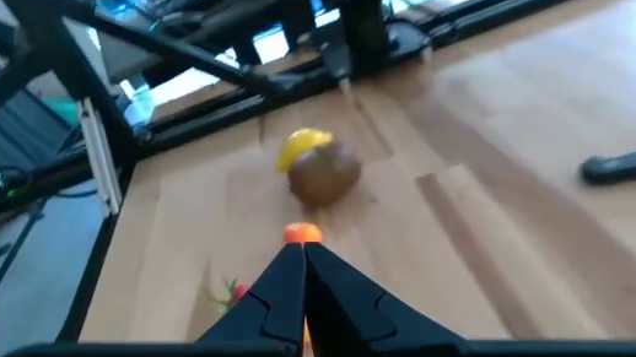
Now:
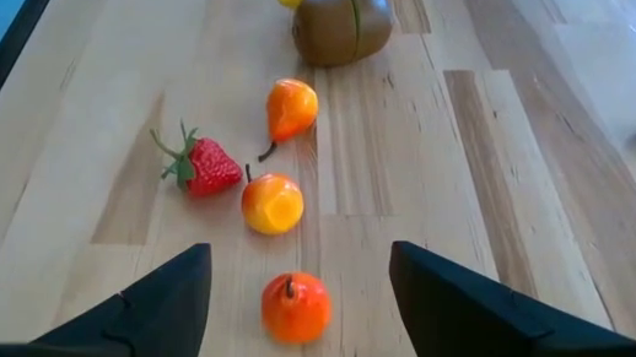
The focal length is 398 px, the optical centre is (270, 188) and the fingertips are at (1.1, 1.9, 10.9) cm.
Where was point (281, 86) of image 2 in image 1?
[291, 227]
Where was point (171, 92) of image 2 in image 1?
[214, 256]
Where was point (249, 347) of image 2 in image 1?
out of view
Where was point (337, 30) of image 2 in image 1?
[320, 178]
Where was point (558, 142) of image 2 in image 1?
[518, 204]
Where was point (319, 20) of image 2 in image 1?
[305, 175]
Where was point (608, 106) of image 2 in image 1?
[547, 162]
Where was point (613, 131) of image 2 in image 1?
[560, 181]
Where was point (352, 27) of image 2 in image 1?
[331, 173]
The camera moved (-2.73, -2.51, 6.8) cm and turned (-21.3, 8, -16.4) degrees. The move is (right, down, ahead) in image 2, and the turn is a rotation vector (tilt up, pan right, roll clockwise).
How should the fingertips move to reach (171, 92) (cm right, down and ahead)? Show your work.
Same point in image 1: (214, 256)
Lens distortion: small, but the parallax is too slight for a reliable depth
Depth by eye ~ 27.5 cm
Right of the camera = (x - centre x) * depth / focal length = (171 - 270) * 27.5 / 398 = -6.8 cm
Down from the camera = (y - centre y) * depth / focal length = (92 - 188) * 27.5 / 398 = -6.6 cm
From the fingertips = (right, down, depth) - fingertips = (-6.8, -6.6, 27.5) - (1.1, 1.9, 10.9) = (-7.9, -8.5, 16.6) cm
Is that point where the fingertips would close? no
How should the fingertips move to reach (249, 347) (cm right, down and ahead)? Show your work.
Same point in image 1: out of view, so can't triangulate
Depth by eye ~ 18.5 cm
Right of the camera = (x - centre x) * depth / focal length = (249 - 270) * 18.5 / 398 = -1.0 cm
Down from the camera = (y - centre y) * depth / focal length = (347 - 188) * 18.5 / 398 = 7.4 cm
From the fingertips = (right, down, depth) - fingertips = (-1.0, 7.4, 18.5) - (1.1, 1.9, 10.9) = (-2.1, 5.5, 7.6) cm
Is that point where the fingertips would close? no
